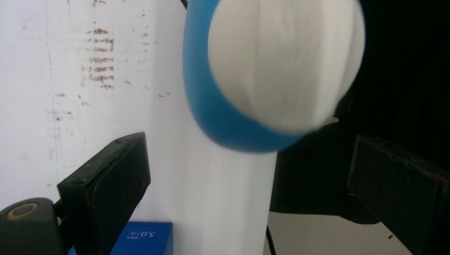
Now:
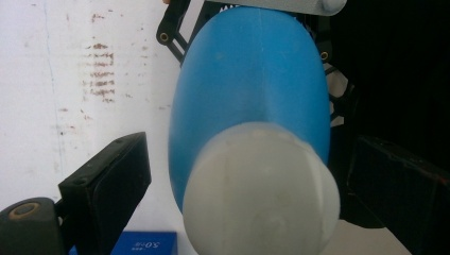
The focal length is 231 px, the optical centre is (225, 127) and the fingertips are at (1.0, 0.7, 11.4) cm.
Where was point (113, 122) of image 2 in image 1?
[111, 109]
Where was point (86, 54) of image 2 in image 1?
[86, 39]
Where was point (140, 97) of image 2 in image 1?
[140, 84]
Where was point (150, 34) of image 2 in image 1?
[151, 21]
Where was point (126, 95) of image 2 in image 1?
[126, 81]
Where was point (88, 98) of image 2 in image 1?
[86, 83]
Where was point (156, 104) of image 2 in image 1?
[155, 92]
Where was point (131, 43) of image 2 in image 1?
[132, 29]
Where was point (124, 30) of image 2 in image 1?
[125, 16]
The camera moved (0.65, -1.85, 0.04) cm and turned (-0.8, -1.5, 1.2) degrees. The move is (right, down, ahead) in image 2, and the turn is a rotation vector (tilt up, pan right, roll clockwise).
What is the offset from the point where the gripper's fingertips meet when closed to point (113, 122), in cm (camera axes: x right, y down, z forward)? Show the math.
Match in image 1: (111, 109)
Lens distortion: small
With the camera's turn undone = (111, 109) rotated by (0.8, 1.5, -1.2) degrees = (118, 108)
Disparity in y = 108 - 122 = -14 px
Pixels from centre = 108 - 127 = -19 px
Depth = (focal length · move down - pixels from centre · move ahead) / disparity = (231 · (-1.85) - (-19) · 0.04) / (-14) = (-427.35 - (-0.76)) / (-14) = -426.59 / (-14) = 30.5 cm
Right of the camera = (x - centre x) · depth / focal length = (113 - 225) · 30.5 / 231 = -14.8 cm
Down from the camera = (y - centre y) · depth / focal length = (122 - 127) · 30.5 / 231 = -0.7 cm
Offset = (right, down, depth) - fingertips = (-14.8, -0.7, 30.5) - (1.0, 0.7, 11.4) = (-15.8, -1.4, 19.1) cm
Between the fingers? no
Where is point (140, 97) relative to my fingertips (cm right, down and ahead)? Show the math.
Match in image 1: (140, 84)
Lens distortion: small
With the camera's turn undone = (140, 84) rotated by (0.8, 1.5, -1.2) degrees = (146, 83)
Disparity in y = 83 - 97 = -14 px
Pixels from centre = 83 - 127 = -44 px
Depth = (focal length · move down - pixels from centre · move ahead) / disparity = (231 · (-1.85) - (-44) · 0.04) / (-14) = (-427.35 - (-1.76)) / (-14) = -425.59 / (-14) = 30.4 cm
Right of the camera ≈ -11.1 cm
Down from the camera ≈ -4.1 cm
Offset = (right, down, depth) - fingertips = (-11.1, -4.1, 30.4) - (1.0, 0.7, 11.4) = (-12.1, -4.8, 19.0) cm
Between the fingers? no
